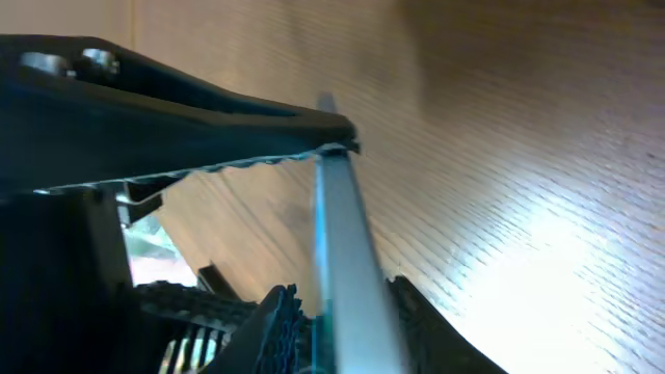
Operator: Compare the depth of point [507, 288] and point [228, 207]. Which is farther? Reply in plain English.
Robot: Point [228, 207] is further.
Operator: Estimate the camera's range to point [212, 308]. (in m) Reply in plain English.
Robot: It's roughly 0.124 m from the lens.
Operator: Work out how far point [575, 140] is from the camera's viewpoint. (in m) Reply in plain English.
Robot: Looks like 0.158 m.
